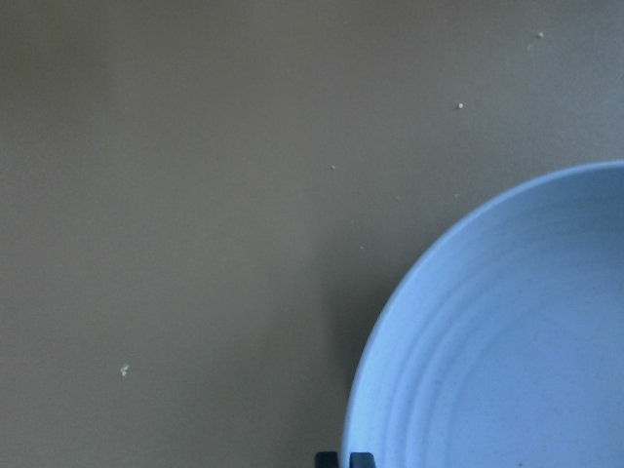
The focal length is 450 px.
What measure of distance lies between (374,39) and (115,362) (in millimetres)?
175

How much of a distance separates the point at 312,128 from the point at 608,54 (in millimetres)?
140

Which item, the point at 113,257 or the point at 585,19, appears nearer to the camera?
the point at 113,257

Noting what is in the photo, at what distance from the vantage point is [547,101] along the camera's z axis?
20.1 centimetres

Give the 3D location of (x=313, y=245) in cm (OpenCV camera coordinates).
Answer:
(0.0, 0.4, 18.9)

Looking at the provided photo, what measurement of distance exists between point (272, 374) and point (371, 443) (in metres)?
0.046

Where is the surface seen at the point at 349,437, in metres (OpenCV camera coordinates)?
(0.013, 0.070, 0.157)

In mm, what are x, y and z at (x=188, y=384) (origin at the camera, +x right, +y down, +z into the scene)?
(-49, 59, 180)

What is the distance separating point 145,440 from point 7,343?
6.7 cm

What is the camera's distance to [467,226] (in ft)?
0.568

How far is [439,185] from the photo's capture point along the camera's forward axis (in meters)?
0.195

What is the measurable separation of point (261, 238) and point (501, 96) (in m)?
0.123

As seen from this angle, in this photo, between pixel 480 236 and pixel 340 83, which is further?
pixel 340 83

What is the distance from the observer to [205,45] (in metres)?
0.198

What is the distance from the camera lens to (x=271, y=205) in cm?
19.1

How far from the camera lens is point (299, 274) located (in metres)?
0.188

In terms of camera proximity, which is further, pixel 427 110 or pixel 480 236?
pixel 427 110

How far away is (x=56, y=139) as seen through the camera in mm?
191

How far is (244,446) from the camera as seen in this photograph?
0.178m

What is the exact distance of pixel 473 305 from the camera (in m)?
0.181

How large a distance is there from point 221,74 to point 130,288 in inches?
3.88
